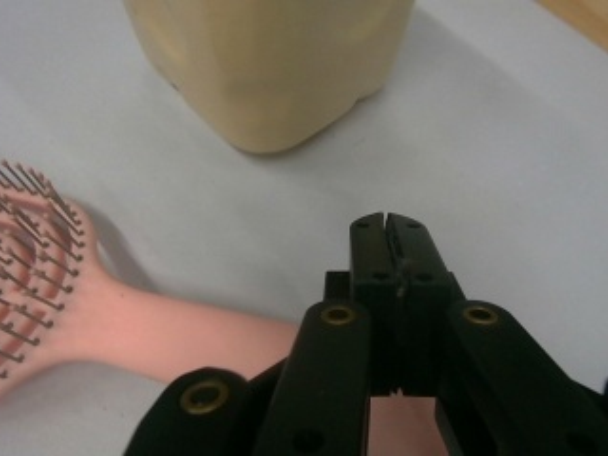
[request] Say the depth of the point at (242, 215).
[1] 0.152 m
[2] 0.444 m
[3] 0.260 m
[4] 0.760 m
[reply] 1
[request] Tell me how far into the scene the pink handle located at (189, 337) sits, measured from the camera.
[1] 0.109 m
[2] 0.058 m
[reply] 1
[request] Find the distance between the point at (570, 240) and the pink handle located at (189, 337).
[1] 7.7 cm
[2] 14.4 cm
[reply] 2
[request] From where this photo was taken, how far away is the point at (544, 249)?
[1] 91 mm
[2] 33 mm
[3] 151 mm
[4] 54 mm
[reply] 3
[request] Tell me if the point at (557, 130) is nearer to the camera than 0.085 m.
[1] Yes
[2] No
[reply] 2
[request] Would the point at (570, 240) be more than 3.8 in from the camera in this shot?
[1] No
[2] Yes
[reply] 2
